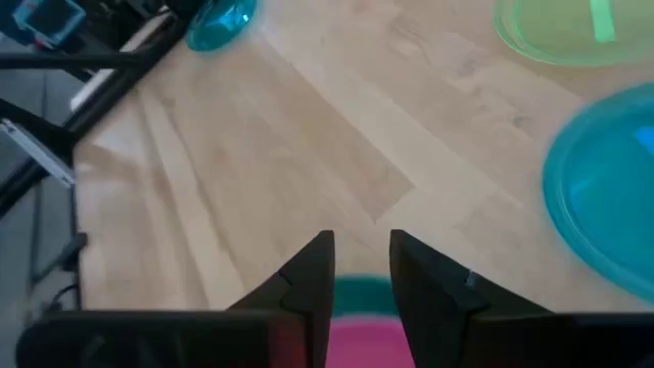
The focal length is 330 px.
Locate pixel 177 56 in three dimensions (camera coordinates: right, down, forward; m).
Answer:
(-0.259, -0.220, 0.559)

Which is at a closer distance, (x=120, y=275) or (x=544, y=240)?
(x=544, y=240)

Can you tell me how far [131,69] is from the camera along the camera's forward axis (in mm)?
604

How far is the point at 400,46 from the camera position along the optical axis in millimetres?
341

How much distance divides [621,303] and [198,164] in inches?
16.45

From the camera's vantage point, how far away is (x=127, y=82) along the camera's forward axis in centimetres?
60.3

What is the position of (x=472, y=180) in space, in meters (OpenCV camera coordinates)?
(0.111, -0.004, 0.256)

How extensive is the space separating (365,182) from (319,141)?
7.4cm

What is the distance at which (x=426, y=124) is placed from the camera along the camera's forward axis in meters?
0.29

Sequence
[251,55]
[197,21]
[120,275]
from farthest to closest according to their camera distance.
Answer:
[197,21] > [251,55] > [120,275]

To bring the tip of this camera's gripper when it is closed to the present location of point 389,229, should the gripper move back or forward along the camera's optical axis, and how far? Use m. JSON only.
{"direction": "forward", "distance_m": 0.163}

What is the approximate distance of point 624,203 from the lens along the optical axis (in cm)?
20.6

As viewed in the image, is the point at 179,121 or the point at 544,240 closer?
the point at 544,240

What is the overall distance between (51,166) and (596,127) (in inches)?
29.23

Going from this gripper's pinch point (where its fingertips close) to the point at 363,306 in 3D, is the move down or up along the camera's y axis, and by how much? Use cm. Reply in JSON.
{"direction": "down", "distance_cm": 5.7}

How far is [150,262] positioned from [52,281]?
206 mm

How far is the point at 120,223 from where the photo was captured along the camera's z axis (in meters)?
0.45

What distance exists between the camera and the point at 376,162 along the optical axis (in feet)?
0.99

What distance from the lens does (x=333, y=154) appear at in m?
0.33

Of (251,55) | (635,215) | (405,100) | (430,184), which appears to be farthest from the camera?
(251,55)

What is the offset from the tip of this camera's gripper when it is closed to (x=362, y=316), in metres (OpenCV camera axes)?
(0.010, 0.062, 0.095)

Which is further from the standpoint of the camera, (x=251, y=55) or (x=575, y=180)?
(x=251, y=55)

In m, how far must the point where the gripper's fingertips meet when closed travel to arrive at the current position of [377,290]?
0.11

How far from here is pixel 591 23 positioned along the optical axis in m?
0.26

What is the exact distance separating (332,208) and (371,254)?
0.06 metres

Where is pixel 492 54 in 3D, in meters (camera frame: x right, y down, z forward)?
(0.144, -0.116, 0.289)

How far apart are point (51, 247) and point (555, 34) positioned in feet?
2.30
